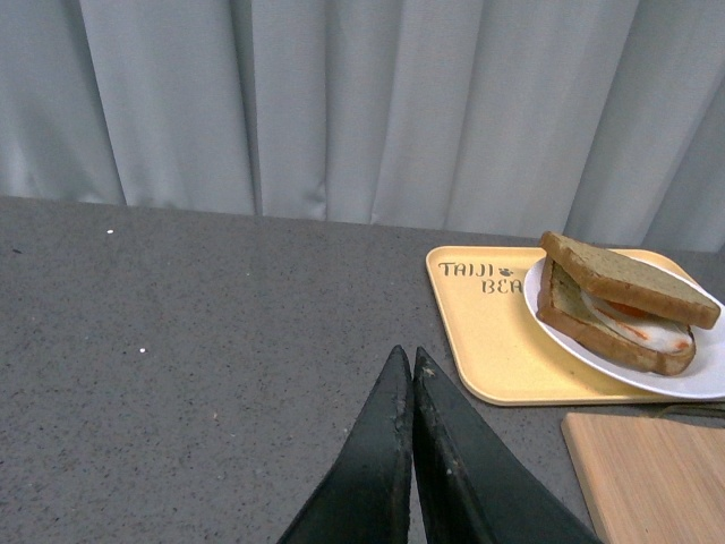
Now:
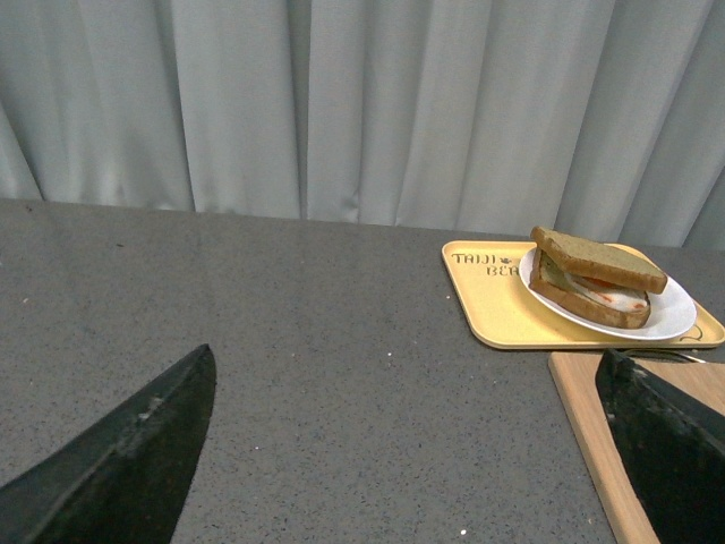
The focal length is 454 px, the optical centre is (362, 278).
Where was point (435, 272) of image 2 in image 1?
[416, 288]
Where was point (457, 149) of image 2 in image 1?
[446, 130]
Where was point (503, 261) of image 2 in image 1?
[503, 272]
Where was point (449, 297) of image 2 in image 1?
[432, 325]
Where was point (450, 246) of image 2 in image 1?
[436, 253]
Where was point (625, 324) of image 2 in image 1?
[663, 368]
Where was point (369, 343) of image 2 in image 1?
[321, 398]
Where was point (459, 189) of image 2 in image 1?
[449, 181]
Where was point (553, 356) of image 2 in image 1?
[569, 418]
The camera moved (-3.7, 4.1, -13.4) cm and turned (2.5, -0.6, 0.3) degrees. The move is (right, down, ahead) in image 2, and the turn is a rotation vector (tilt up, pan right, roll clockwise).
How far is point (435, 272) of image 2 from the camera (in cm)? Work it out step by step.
In image 1: (416, 288)
Lens distortion: small
Corrected for the turn = (416, 288) rotated by (-2.5, 0.6, -0.3) degrees = (421, 308)
Shift in y = 308 - 272 = 36 px
Pixels from centre = 308 - 278 = 30 px
Depth = (focal length · move down - pixels from centre · move ahead) / shift = (454 · 4.1 - 30 · (-13.4)) / 36 = (1861.4 - (-402)) / 36 = 2263.4 / 36 = 62.9 cm
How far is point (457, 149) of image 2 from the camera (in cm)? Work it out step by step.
In image 1: (446, 130)
Lens distortion: small
Corrected for the turn = (446, 130) rotated by (-2.5, 0.6, -0.3) degrees = (449, 151)
Shift in x = 449 - 457 = -8 px, too small to triangulate
Depth ≈ 65.6 cm
